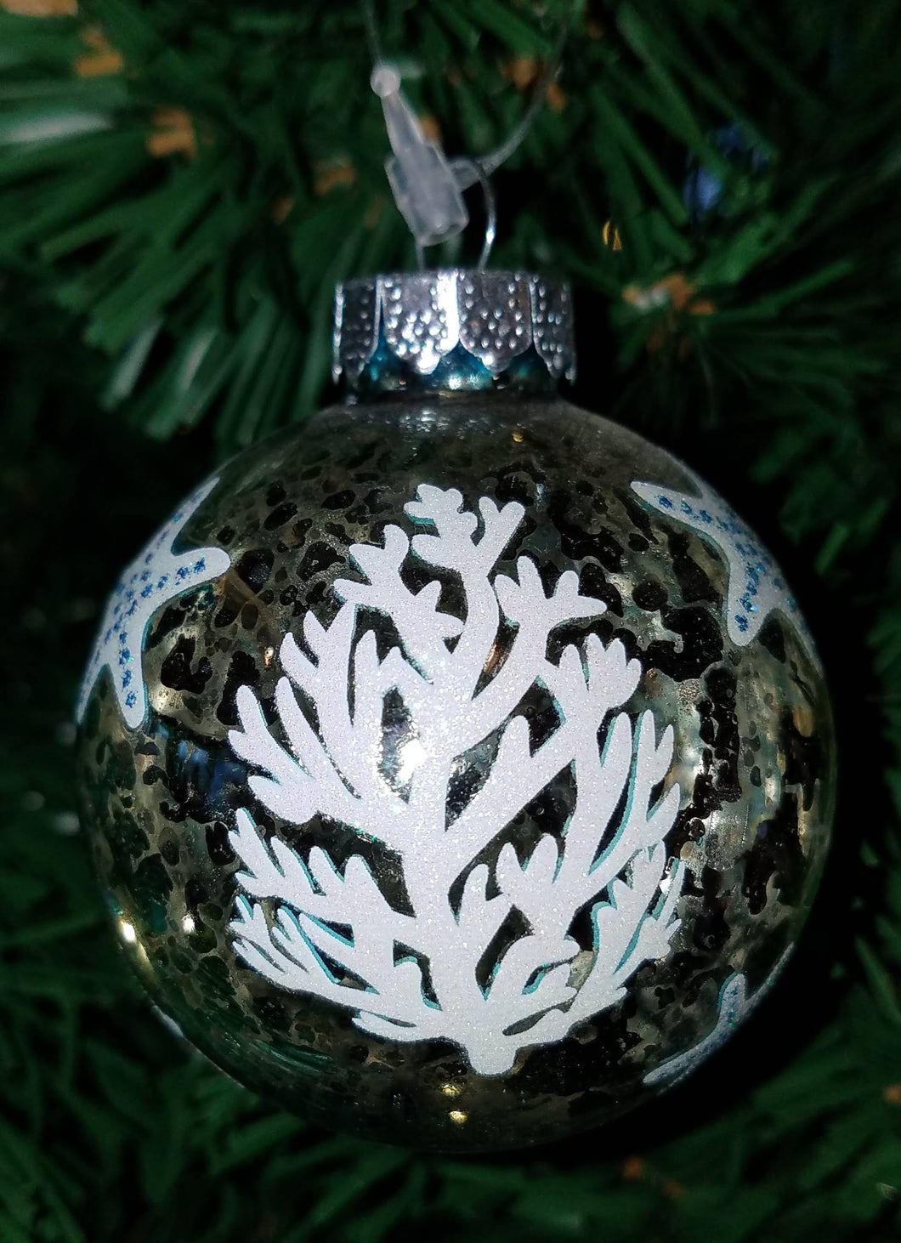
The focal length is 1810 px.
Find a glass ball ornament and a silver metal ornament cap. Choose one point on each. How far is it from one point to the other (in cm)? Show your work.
Glass ball ornament: pixel (457, 744), depth ≈ 14.7 cm
Silver metal ornament cap: pixel (452, 328), depth ≈ 16.7 cm
Gap in the image plane ≈ 3.7 cm
Depth gap = 16.7 − 14.7 = 2.0 cm
Straight-line distance = √(gap in the image plane² + depth gap²) = √(3.7² + 2.0²) = 4.2 cm
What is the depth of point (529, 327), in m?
0.17
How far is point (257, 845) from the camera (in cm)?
15.1
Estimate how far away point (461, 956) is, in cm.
15.0
